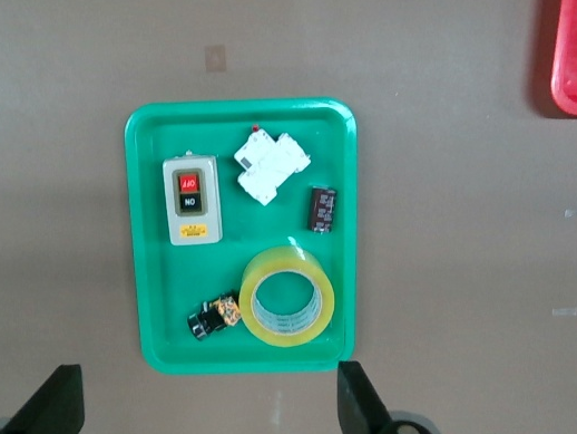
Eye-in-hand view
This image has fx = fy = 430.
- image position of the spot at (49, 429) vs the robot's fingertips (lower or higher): lower
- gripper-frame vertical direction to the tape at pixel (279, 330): down
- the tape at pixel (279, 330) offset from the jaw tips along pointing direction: 34.5 centimetres
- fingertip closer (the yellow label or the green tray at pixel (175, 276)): the yellow label
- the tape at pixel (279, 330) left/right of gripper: right
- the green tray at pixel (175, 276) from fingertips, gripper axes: left by 7.2 centimetres, then down by 5.8 centimetres, then forward by 38.2 centimetres
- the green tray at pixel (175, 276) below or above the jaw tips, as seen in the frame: above
